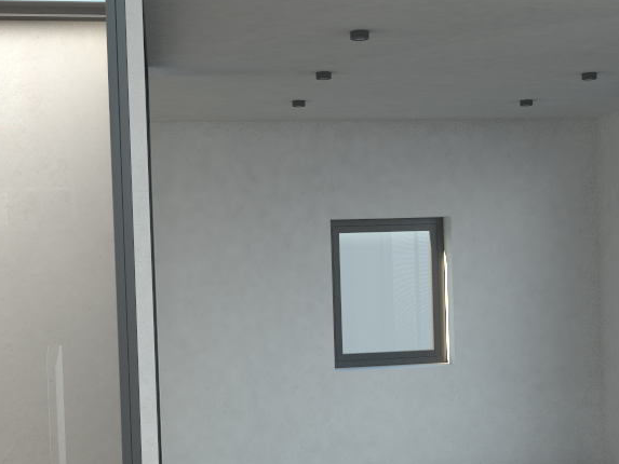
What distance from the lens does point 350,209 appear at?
22.7 ft

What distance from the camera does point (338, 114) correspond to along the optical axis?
6605 millimetres

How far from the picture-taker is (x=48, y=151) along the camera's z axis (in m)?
2.95

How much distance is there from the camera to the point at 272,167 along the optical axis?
683cm

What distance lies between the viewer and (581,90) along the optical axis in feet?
19.1

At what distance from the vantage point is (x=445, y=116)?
6.80 metres

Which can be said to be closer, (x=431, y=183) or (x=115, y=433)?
(x=115, y=433)

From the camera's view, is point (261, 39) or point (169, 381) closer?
point (261, 39)

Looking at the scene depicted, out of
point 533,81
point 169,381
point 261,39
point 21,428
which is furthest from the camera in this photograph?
point 169,381

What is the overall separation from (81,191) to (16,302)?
0.39 m

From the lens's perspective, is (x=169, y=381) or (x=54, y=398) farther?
(x=169, y=381)

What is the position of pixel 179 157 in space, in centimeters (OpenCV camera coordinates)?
(-90, -52, 673)

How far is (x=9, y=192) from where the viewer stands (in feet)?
9.61

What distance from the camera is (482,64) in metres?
4.93

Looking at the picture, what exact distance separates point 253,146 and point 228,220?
1.82ft

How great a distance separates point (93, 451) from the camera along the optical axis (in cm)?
294

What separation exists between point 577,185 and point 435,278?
1.27m

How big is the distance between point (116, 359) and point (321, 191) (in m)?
4.03

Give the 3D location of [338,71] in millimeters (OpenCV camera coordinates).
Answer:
(153, -834, 5034)

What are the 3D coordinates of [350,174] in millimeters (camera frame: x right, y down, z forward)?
(296, -414, 6911)

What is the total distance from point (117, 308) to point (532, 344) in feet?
15.6

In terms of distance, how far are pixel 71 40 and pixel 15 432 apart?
1.21 m

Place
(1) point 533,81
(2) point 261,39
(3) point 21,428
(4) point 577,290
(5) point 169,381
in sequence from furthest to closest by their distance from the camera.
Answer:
(4) point 577,290
(5) point 169,381
(1) point 533,81
(2) point 261,39
(3) point 21,428
